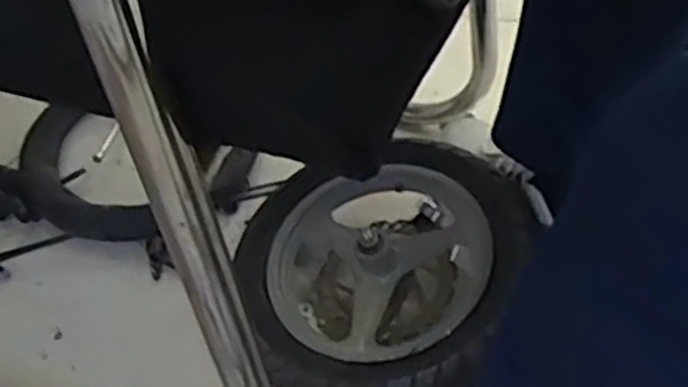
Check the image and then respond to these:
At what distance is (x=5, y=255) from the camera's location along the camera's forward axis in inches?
33.93

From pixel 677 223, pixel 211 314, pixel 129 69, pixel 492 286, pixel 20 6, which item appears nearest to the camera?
pixel 677 223

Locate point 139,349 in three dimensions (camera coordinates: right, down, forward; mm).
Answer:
(-202, 154, 788)

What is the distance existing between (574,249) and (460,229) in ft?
1.73

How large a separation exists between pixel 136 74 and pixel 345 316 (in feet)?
1.65

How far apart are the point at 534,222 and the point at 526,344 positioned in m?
0.47

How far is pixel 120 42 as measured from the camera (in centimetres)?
31.2

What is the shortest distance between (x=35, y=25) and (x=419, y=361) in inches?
16.86

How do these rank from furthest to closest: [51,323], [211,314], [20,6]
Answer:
1. [51,323]
2. [211,314]
3. [20,6]

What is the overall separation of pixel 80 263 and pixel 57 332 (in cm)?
8.9

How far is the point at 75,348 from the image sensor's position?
789mm

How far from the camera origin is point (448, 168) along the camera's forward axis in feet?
2.59

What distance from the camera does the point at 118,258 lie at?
864mm

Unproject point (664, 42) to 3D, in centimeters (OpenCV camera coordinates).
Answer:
(24.5, -11.5, 62.8)

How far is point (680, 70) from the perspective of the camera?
0.26 metres

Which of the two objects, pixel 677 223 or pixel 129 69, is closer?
pixel 677 223

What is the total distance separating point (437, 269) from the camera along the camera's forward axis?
2.584ft

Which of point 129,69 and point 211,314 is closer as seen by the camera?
point 129,69

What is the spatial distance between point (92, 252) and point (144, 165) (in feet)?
1.80

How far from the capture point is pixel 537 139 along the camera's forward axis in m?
0.76

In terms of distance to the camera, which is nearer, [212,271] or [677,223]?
[677,223]

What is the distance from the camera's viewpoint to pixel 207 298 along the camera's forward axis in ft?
1.38

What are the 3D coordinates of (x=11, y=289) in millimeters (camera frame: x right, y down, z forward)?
(-352, 101, 839)
